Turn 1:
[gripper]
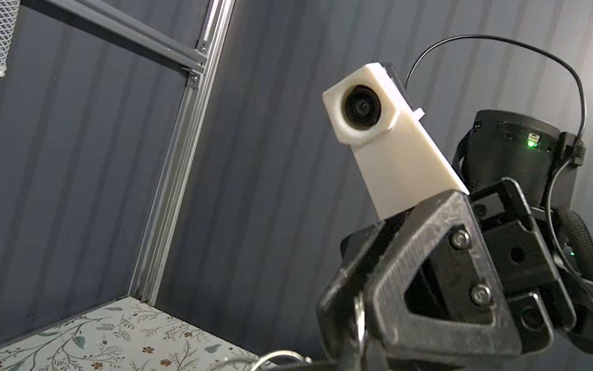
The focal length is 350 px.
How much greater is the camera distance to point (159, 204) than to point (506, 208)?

It's 63.6 cm deeper.

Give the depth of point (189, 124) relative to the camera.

76.6 cm.

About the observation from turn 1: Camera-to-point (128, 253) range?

I'd say 77.4 cm.

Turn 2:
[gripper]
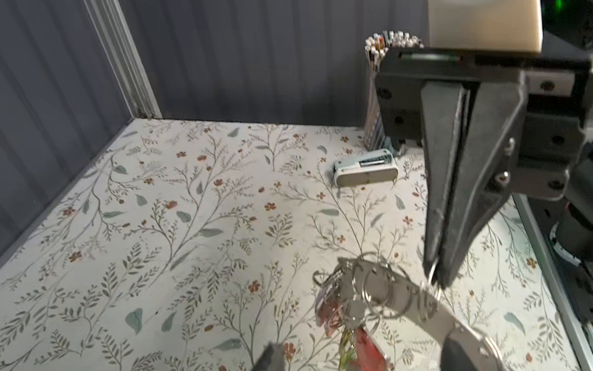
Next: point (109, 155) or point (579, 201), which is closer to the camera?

Point (579, 201), I think.

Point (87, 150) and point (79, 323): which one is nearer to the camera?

Point (79, 323) is in front.

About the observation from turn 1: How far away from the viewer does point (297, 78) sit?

It's about 69.6 cm away.

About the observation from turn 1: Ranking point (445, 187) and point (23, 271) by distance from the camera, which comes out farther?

Probably point (23, 271).

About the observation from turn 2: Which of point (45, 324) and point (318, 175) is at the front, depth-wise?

Point (45, 324), I think.

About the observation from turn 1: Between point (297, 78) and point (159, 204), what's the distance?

Looks like 37.1 cm.

